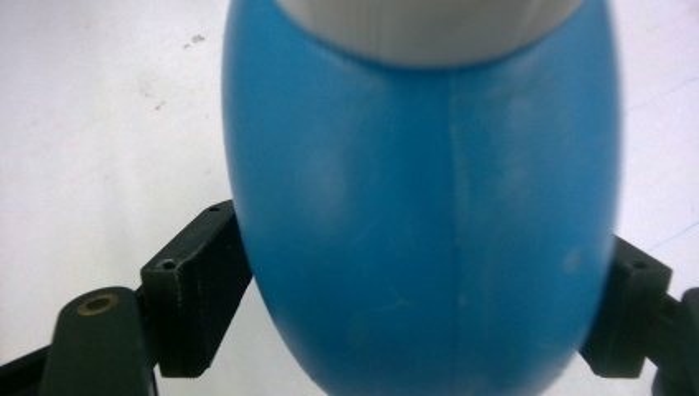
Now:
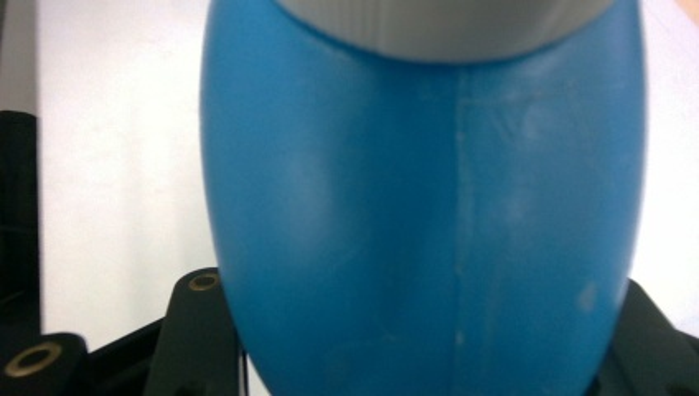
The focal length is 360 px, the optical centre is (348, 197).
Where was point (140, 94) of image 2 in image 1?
[83, 81]
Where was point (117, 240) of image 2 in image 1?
[70, 231]
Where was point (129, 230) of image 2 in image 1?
[82, 219]
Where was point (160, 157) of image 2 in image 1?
[109, 142]
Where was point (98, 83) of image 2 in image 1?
[36, 75]
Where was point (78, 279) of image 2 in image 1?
[31, 276]
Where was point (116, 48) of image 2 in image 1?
[52, 37]
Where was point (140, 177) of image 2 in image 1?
[89, 165]
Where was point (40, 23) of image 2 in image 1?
out of view
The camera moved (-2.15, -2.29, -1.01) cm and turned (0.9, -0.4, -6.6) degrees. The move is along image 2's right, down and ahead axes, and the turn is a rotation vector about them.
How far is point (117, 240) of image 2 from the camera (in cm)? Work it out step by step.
Match in image 1: (70, 231)
Lens distortion: small
Corrected for the turn = (70, 231) rotated by (-0.9, 0.4, 6.6) degrees = (71, 205)
Shift in x = 71 − 117 = -46 px
Pixels from centre = 71 − 348 = -277 px
Depth = (focal length × move right − pixels from centre × move ahead) / shift = (360 × (-2.15) − (-277) × (-1.01)) / (-46) = (-774 − 279.77) / (-46) = -1053.77 / (-46) = 22.9 cm
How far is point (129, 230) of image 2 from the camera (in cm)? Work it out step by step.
Match in image 1: (82, 219)
Lens distortion: small
Corrected for the turn = (82, 219) rotated by (-0.9, 0.4, 6.6) degrees = (85, 194)
Shift in x = 85 − 129 = -44 px
Pixels from centre = 85 − 348 = -263 px
Depth = (focal length × move right − pixels from centre × move ahead) / shift = (360 × (-2.15) − (-263) × (-1.01)) / (-44) = (-774 − 265.63) / (-44) = -1039.63 / (-44) = 23.6 cm
